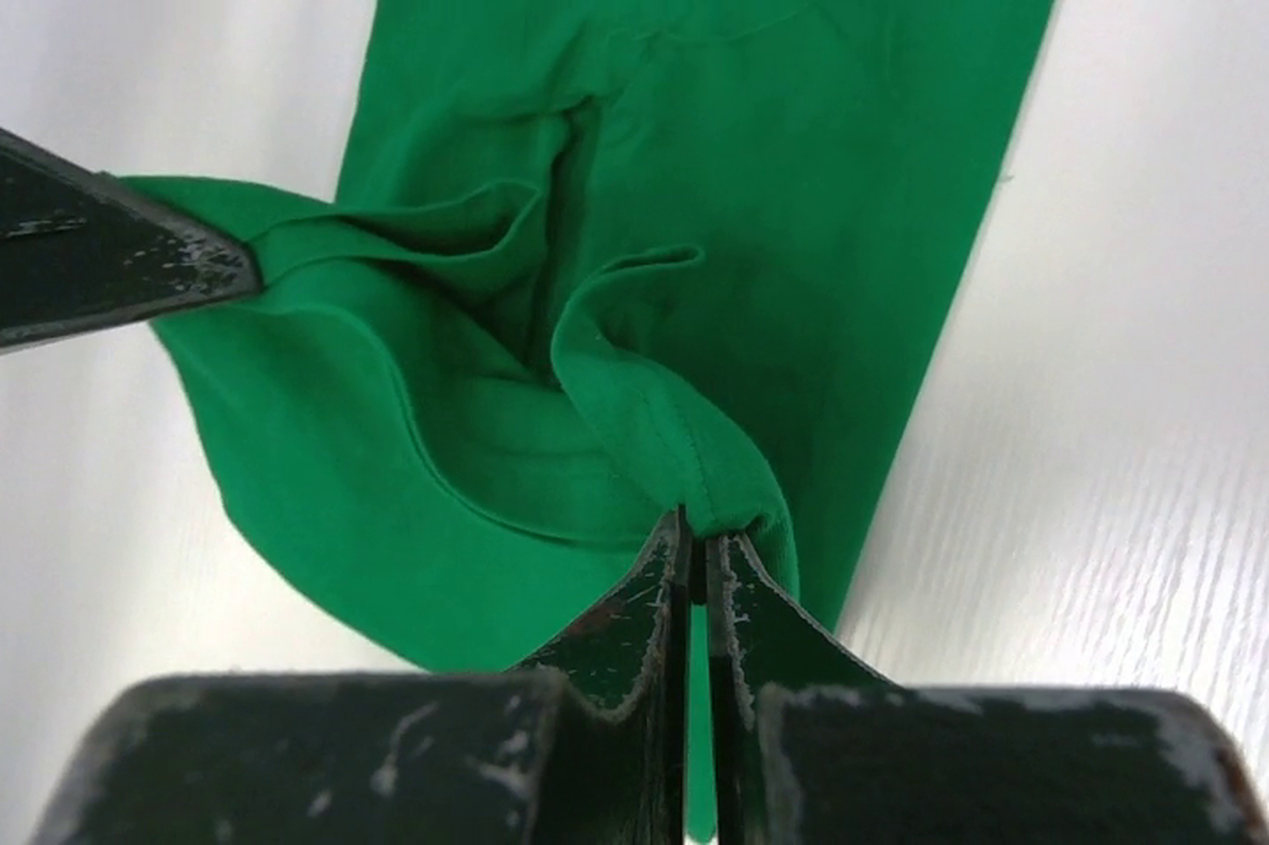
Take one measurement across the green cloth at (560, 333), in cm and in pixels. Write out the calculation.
Actual span ≈ 22.2 cm
Endpoints: (158, 333), (937, 333)
Apparent span = 937 - 158 = 779 px
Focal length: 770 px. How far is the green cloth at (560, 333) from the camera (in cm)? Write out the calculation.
Distance from the camera = focal length · actual span / apparent span = 770 · 22.2 / 779 = 21.9 cm
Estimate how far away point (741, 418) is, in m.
0.24
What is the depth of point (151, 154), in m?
0.34
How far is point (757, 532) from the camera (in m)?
0.14
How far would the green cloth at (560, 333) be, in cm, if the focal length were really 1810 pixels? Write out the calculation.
Distance from the camera = focal length · actual span / apparent span = 1810 · 22.2 / 779 = 51.6 cm
